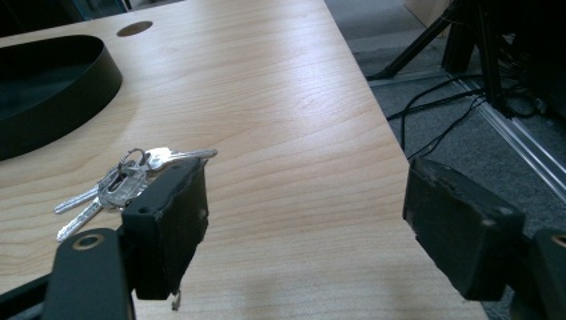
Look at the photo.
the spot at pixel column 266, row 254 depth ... 12.9 cm
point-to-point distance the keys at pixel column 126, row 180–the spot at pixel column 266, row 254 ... 9.7 cm
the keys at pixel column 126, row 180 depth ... 16.8 cm
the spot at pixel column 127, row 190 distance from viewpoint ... 16.3 cm
